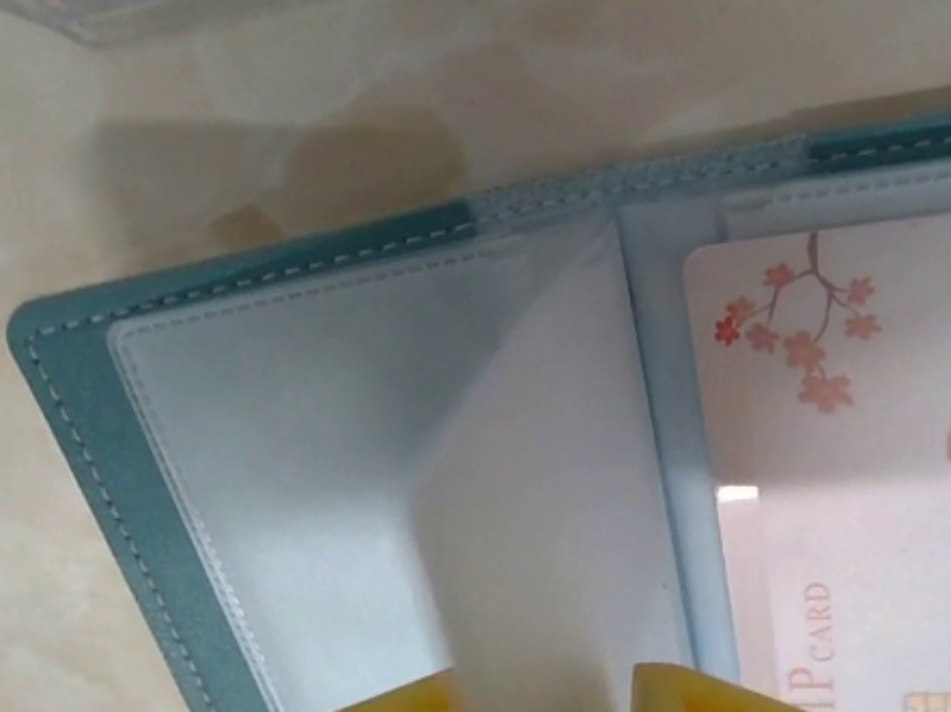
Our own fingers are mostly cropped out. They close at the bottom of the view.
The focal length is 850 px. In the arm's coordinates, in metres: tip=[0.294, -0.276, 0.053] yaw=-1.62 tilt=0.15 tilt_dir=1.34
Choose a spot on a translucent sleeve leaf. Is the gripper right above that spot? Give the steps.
Translucent sleeve leaf: pixel (523, 515)
Spot straight below the gripper: (578, 701)
Error right in the image ≈ -0.004 m
Error up in the image ≈ 0.031 m
Image right, in the arm's axes = (cos(yaw), sin(yaw)) = (cos(-1.62), sin(-1.62)) = (-0.049, -0.999)
Image up, in the arm's axes = (-sin(yaw), cos(yaw)) = (0.999, -0.049)
Move = error right × image right + error up × image up = -0.004 × (-0.049, -0.999) + 0.031 × (0.999, -0.049) = (0.031, 0.002) m
Goal = tip + move = (0.294, -0.276) + (0.031, 0.002) = (0.325, -0.274) m
Length of the move = √(0.031² + 0.002²) = 0.031 m
Lined up (within 0.02 m)? 0.031 ≥ 0.02, so no
